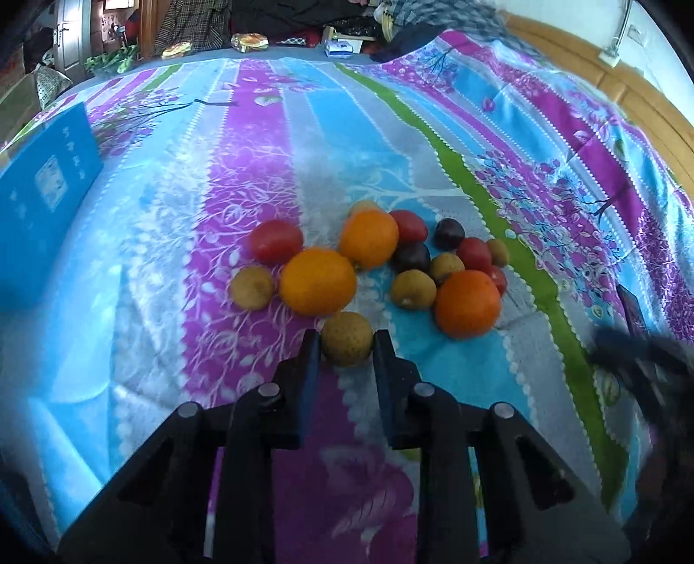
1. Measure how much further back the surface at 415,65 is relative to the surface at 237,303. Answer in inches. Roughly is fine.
18
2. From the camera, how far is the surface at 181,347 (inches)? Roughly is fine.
4
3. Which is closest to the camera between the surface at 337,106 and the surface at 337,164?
surface at 337,164
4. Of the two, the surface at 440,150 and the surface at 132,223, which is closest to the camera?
surface at 132,223
